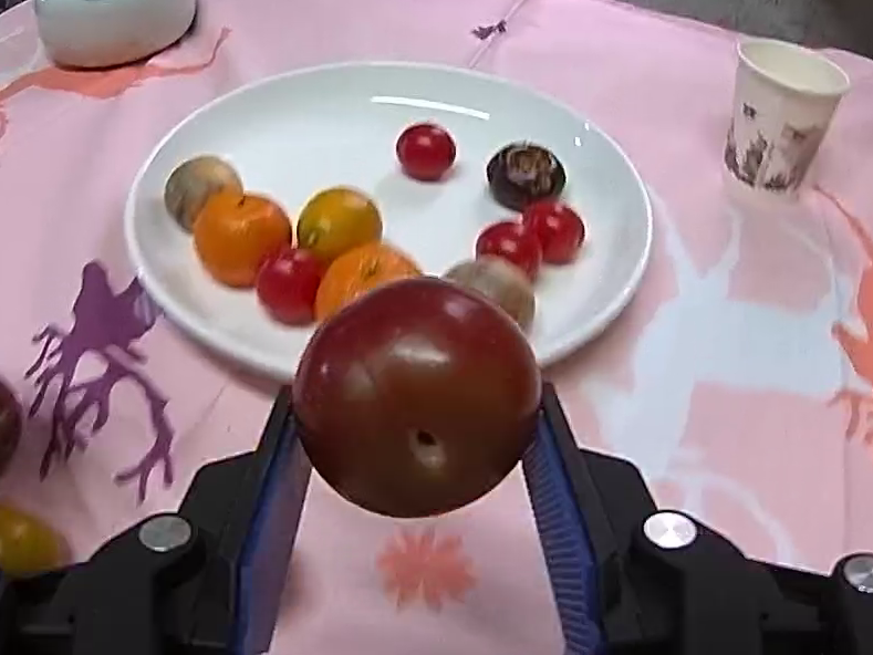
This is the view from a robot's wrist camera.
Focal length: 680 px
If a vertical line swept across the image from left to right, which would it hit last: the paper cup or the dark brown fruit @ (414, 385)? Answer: the paper cup
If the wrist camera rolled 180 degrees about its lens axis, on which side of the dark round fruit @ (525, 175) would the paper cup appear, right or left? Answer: left
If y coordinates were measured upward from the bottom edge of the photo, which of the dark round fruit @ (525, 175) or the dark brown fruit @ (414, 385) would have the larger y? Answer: the dark round fruit
